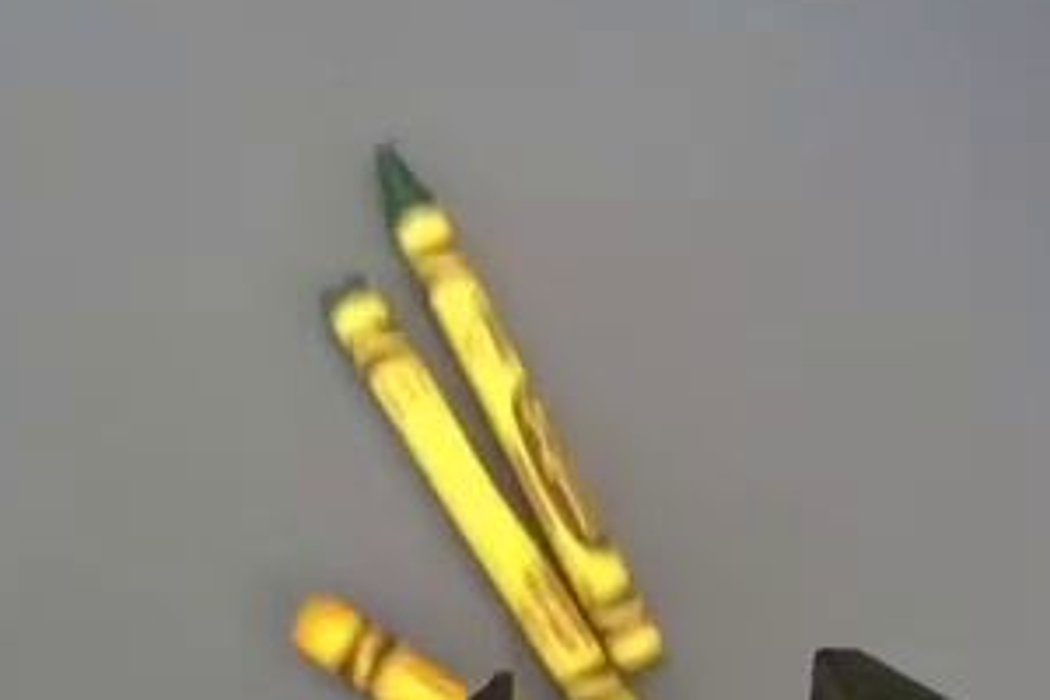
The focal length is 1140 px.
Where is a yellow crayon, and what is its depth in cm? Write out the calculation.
Position in the image: (488, 355)
Opposite edges: (379, 148), (643, 662)
Size in the image = √((643 - 379)² + (662 - 148)²) = 578 px
True size ≈ 9.2 cm
Distance from the camera = focal length × true size / size in the image = 1140 × 9.2 / 578 = 18.1 cm
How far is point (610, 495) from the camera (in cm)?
18.3
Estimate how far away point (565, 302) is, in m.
0.187
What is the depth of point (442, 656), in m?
0.173
